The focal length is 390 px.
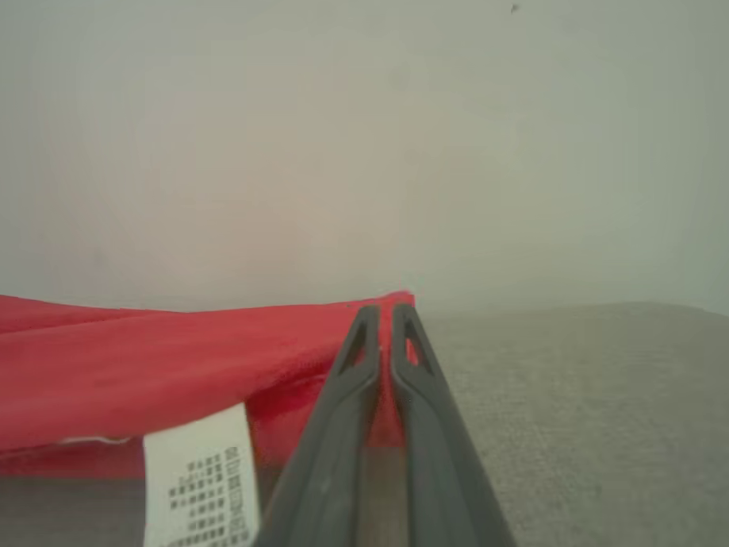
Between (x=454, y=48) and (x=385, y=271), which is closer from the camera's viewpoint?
(x=454, y=48)

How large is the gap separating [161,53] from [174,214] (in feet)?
0.413

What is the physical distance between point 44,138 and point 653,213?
0.543 m

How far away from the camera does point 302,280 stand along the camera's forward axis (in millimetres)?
382

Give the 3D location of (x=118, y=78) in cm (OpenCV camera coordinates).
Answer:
(-18.6, -14.8, 30.5)

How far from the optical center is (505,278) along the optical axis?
1.267 ft

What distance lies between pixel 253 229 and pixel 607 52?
33.4 centimetres

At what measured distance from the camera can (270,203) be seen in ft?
1.144

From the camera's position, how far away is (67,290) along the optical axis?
38.1 centimetres

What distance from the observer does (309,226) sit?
358 millimetres

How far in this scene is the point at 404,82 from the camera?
308 millimetres

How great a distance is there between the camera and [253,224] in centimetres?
35.7

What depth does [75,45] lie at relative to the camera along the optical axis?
294mm

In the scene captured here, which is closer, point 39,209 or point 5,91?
point 5,91

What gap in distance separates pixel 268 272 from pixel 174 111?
0.153 m

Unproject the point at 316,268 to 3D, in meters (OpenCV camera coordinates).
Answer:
(-0.045, -0.004, 0.377)

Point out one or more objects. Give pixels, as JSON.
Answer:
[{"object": "care label", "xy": [200, 482]}]
